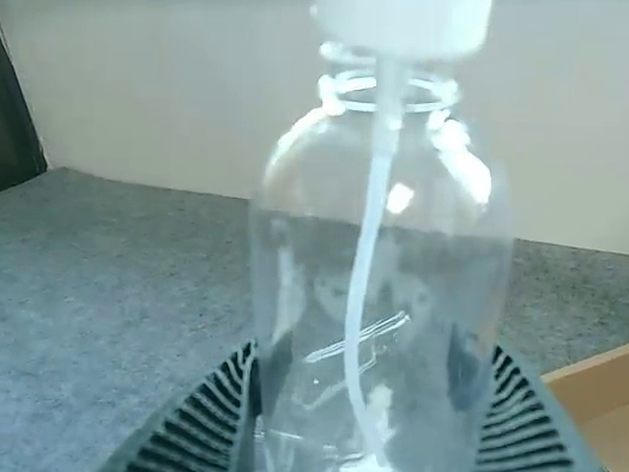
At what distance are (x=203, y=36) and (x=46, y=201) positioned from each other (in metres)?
0.305

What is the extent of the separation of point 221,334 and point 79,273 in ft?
0.620

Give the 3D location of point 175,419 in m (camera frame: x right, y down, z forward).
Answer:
(-0.023, 0.031, 0.092)

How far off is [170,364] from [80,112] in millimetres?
445

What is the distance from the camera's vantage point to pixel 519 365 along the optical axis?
0.338 feet

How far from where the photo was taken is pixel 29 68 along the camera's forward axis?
71.3 cm

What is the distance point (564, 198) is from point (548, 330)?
137 mm

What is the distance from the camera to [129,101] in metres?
0.652

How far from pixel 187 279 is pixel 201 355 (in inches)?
4.44

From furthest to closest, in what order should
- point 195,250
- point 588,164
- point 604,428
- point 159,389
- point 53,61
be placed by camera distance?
point 53,61
point 195,250
point 588,164
point 159,389
point 604,428

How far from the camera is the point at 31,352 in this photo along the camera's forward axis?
1.374ft

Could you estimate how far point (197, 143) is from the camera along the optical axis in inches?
24.81

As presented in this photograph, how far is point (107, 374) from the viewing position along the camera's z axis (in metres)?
0.384

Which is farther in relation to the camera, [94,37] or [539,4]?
[94,37]

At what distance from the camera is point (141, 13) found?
58.5 cm

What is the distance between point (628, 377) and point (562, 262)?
0.164 m

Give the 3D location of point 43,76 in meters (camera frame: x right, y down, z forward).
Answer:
(-0.338, -0.200, 0.705)

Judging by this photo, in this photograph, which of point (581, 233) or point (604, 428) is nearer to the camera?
point (604, 428)

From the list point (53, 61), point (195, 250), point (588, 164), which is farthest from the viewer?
point (53, 61)

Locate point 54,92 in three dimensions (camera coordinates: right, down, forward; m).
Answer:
(-0.327, -0.181, 0.711)

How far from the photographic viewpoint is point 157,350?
40.2 cm

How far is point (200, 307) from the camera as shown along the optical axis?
0.446 m

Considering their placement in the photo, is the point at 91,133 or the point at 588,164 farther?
the point at 91,133
